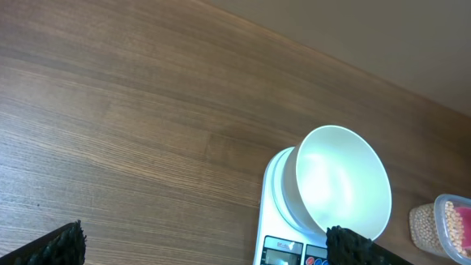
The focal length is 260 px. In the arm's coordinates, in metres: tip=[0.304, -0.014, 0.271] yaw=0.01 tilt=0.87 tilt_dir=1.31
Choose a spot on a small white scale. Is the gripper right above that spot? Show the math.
Small white scale: pixel (289, 262)
Spot straight below the gripper: (145, 245)
Offset right in the picture ≈ 0.210 m
Offset up in the picture ≈ -0.022 m
Picture right, in the arm's axes = (cos(yaw), sin(yaw)) = (cos(0.01), sin(0.01)) = (1.000, 0.010)
Picture up, in the arm's axes = (-sin(yaw), cos(yaw)) = (-0.010, 1.000)
Move = offset right × picture right + offset up × picture up = 0.210 × (1.000, 0.010) + (-0.022) × (-0.010, 1.000) = (0.210, -0.020) m
New position = tip + move = (0.304, -0.014) + (0.210, -0.020) = (0.514, -0.034) m
Length of the move = √(0.210² + (-0.020)²) = 0.211 m
Lined up (within 0.02 m)? 0.211 ≥ 0.02, so no
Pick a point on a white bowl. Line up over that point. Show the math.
White bowl: pixel (336, 185)
Spot straight below the gripper: (145, 245)
Offset right in the picture ≈ 0.294 m
Offset up in the picture ≈ 0.095 m
Picture right, in the arm's axes = (cos(yaw), sin(yaw)) = (cos(0.01), sin(0.01)) = (1.000, 0.010)
Picture up, in the arm's axes = (-sin(yaw), cos(yaw)) = (-0.010, 1.000)
Move = offset right × picture right + offset up × picture up = 0.294 × (1.000, 0.010) + 0.095 × (-0.010, 1.000) = (0.293, 0.098) m
New position = tip + move = (0.304, -0.014) + (0.293, 0.098) = (0.597, 0.084) m
Length of the move = √(0.293² + 0.098²) = 0.309 m
Lined up before the move (within 0.02 m)? 0.309 ≥ 0.02, so no
